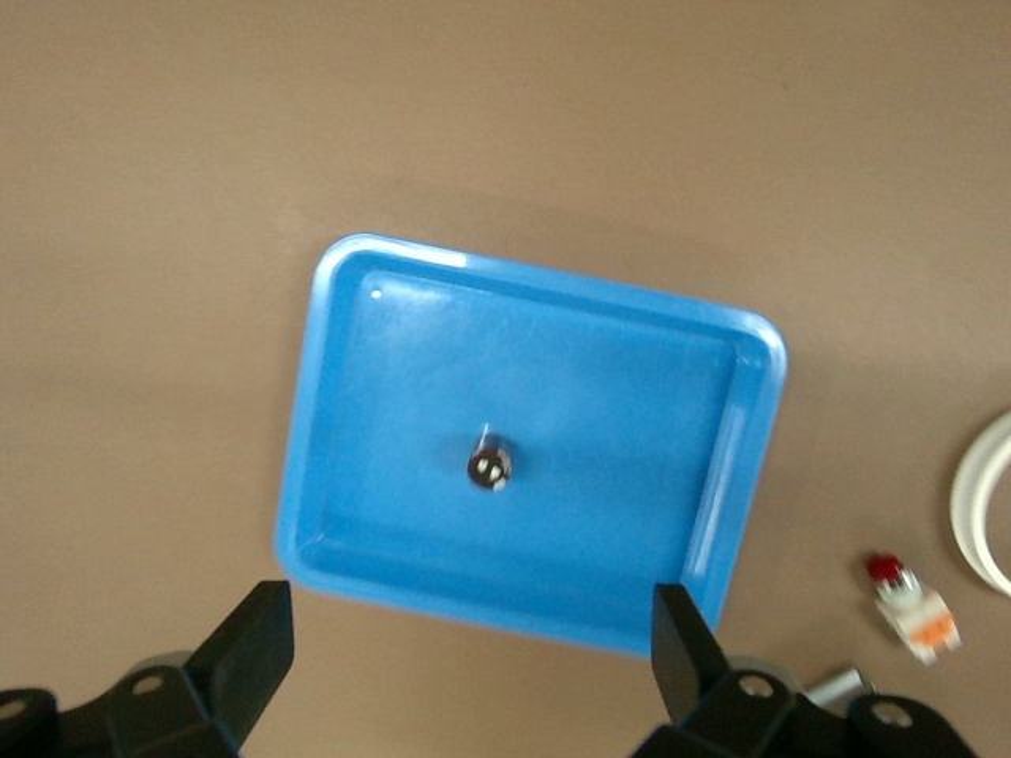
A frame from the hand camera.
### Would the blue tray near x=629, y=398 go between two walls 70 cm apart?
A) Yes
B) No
A) Yes

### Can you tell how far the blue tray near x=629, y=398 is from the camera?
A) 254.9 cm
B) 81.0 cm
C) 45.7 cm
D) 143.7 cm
C) 45.7 cm

